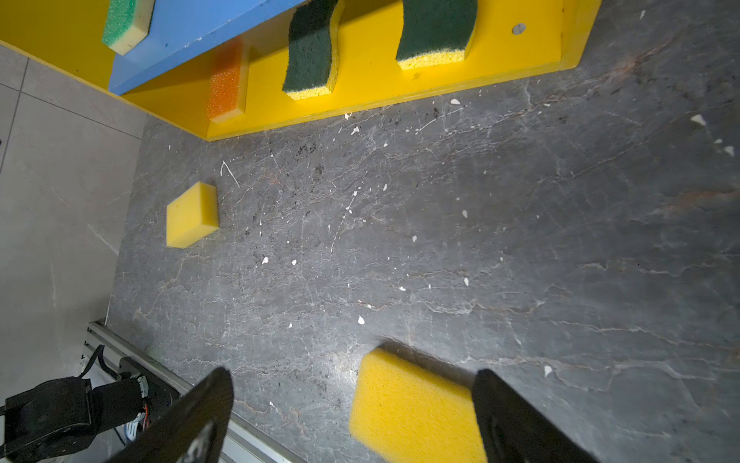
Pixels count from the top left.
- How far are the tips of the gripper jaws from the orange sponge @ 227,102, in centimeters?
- around 43.2 centimeters
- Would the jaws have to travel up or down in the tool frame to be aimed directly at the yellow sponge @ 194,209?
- down
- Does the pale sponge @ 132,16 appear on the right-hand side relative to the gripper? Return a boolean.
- false
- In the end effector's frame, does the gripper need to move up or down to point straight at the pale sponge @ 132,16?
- up
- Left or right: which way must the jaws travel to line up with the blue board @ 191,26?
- left
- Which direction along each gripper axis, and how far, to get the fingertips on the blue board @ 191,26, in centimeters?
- left 14.6 centimeters, up 13.9 centimeters, forward 23.4 centimeters
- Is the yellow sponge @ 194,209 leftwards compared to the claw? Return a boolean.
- true
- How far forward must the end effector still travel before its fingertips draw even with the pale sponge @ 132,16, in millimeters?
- around 285 millimeters
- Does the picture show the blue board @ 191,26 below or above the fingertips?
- above
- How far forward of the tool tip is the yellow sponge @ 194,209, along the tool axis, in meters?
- around 0.318 meters
